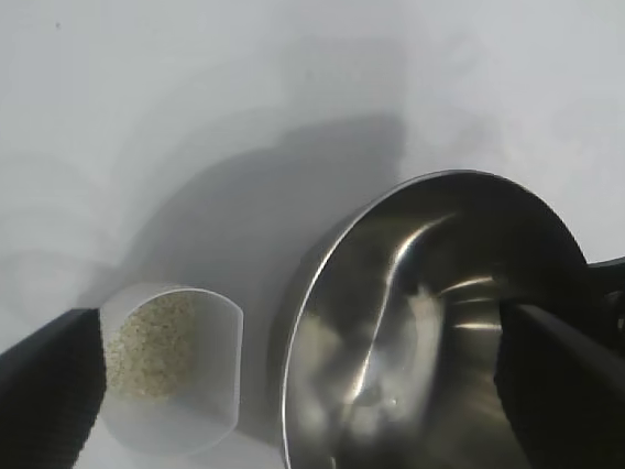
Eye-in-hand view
From the camera's point of view, is pixel (116, 373) more than 10cm away?
A) Yes
B) No
A
Figure out whether pixel (172, 396) or pixel (593, 367) is nearer the camera.
A) pixel (593, 367)
B) pixel (172, 396)
A
What's the depth to pixel (25, 329)?
A) 48.6cm
B) 11.0cm
C) 18.0cm
D) 29.6cm
D
